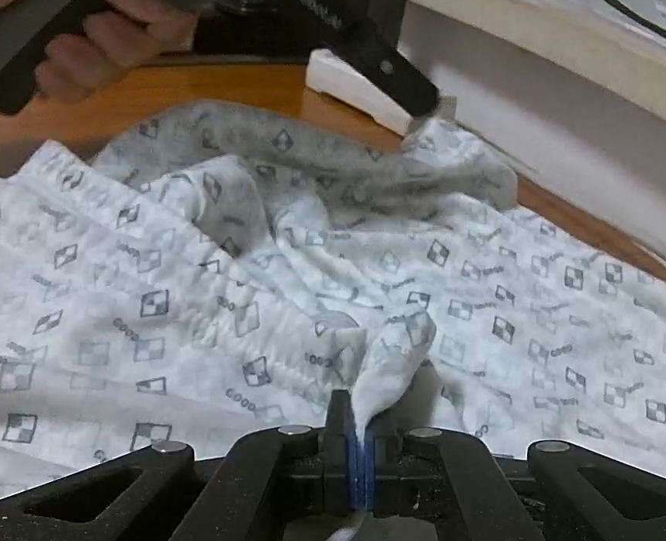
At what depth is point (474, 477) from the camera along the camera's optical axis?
81mm

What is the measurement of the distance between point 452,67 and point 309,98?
10.6cm

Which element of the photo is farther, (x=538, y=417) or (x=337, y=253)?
(x=337, y=253)

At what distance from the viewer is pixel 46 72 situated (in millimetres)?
228

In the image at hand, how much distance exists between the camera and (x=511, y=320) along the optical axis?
0.631 ft

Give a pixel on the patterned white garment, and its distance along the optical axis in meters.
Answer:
[207,307], 0.164 meters

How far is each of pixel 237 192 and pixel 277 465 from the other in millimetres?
127

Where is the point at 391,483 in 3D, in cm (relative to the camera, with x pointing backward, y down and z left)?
(-9.3, 3.5, -1.0)

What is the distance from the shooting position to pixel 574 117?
0.319m

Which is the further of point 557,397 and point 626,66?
point 626,66

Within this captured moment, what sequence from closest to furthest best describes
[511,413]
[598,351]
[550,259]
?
[511,413]
[598,351]
[550,259]

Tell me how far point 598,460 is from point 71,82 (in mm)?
249

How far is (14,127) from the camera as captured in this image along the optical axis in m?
0.322

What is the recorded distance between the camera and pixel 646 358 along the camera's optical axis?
187 millimetres

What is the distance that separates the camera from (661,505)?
0.068m

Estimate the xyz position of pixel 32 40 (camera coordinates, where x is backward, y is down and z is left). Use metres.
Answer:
(-0.215, -0.098, 0.130)

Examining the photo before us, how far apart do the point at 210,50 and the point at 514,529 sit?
0.483m

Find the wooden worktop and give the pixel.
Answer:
(223, 90)

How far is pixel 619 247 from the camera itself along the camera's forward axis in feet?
0.948
